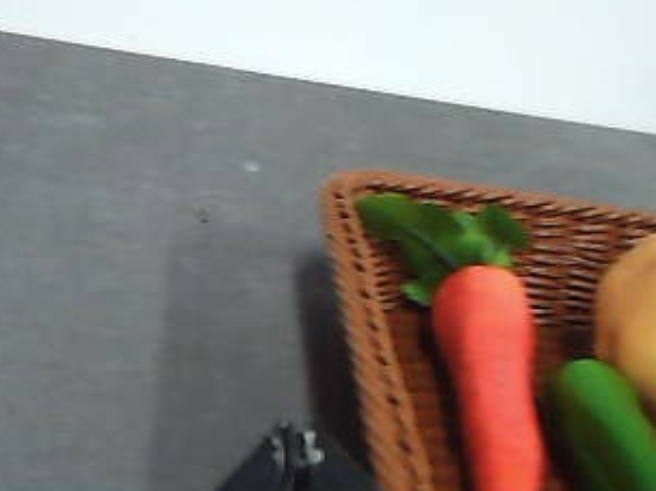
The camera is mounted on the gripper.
The depth of the surface at 414,357 is 0.417 meters.
The surface at 293,379 is at a depth of 0.399 meters.
The estimated depth of the surface at 475,124 from the camera is 0.758 meters.
From the lens, the surface at 631,416 is about 0.347 meters away.
The depth of the surface at 581,197 is 0.663 meters.
Between the surface at 100,7 and the surface at 486,230, the nearer to the camera turns out to be the surface at 486,230.
